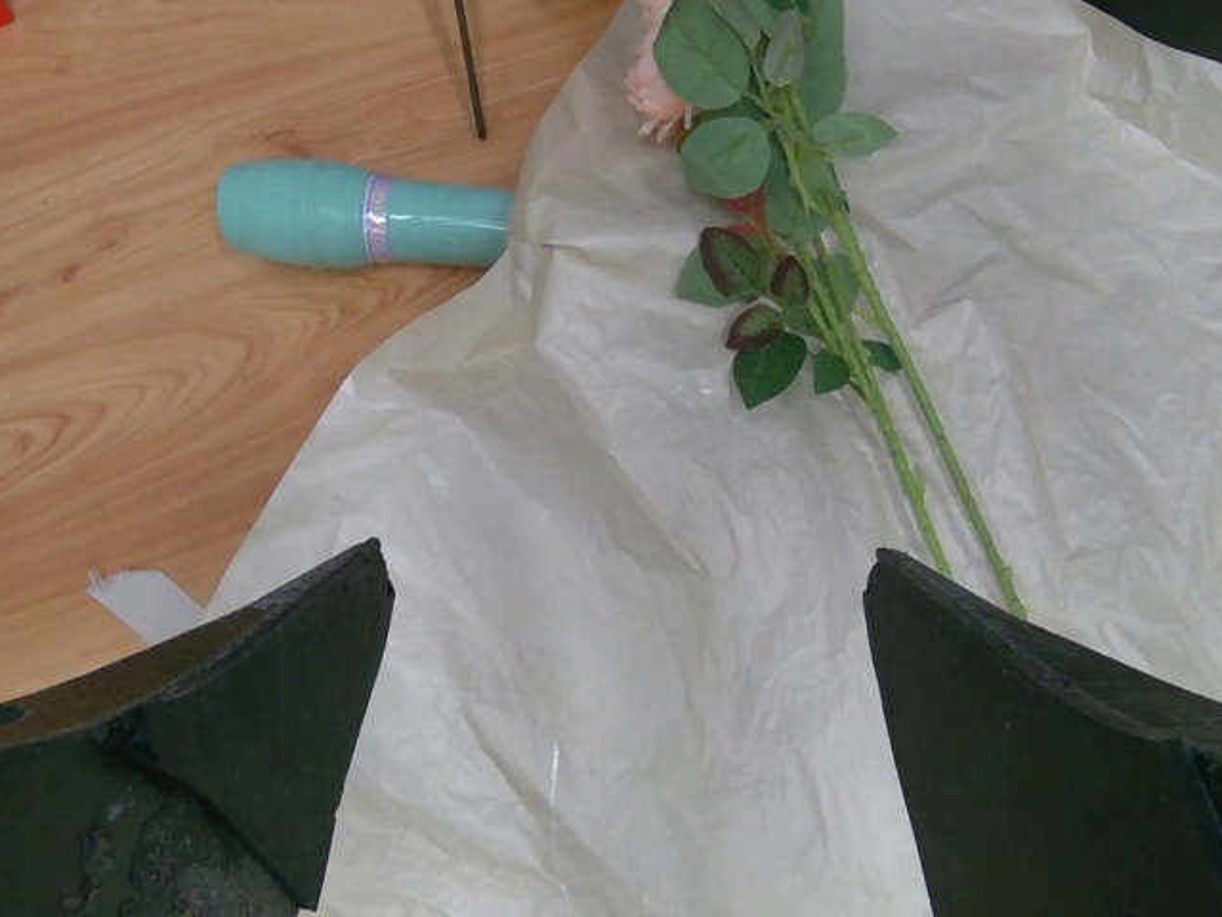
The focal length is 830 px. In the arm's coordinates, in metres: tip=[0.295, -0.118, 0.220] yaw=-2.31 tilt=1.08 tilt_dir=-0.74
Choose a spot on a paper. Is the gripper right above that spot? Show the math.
Paper: pixel (1146, 230)
Spot straight below the gripper: (628, 594)
Offset right in the image ≈ 0.239 m
Offset up in the image ≈ 0.171 m
Image right, in the arm's axes = (cos(yaw), sin(yaw)) = (cos(-2.31), sin(-2.31)) = (-0.674, -0.739)
Image up, in the arm's axes = (-sin(yaw), cos(yaw)) = (0.739, -0.674)
Move = offset right * image right + offset up * image up = 0.239 * (-0.674, -0.739) + 0.171 * (0.739, -0.674) = (-0.035, -0.292) m
New position = tip + move = (0.295, -0.118) + (-0.035, -0.292) = (0.260, -0.410) m
Distance to move = sqrt((-0.035)^2 + (-0.292)^2) = 0.294 m
Lined up (within 0.02 m)? 0.294 >= 0.02, so no
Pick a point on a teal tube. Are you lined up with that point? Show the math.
Teal tube: pixel (308, 211)
Spot straight below the gripper: (628, 594)
Offset right in the image ≈ -0.132 m
Offset up in the image ≈ 0.151 m
Image right, in the arm's axes = (cos(yaw), sin(yaw)) = (cos(-2.31), sin(-2.31)) = (-0.674, -0.739)
Image up, in the arm's axes = (-sin(yaw), cos(yaw)) = (0.739, -0.674)
Move = offset right * image right + offset up * image up = -0.132 * (-0.674, -0.739) + 0.151 * (0.739, -0.674) = (0.201, -0.004) m
New position = tip + move = (0.295, -0.118) + (0.201, -0.004) = (0.496, -0.122) m
Distance to move = sqrt(0.201^2 + (-0.004)^2) = 0.201 m
Lined up (within 0.02 m)? 0.201 >= 0.02, so no
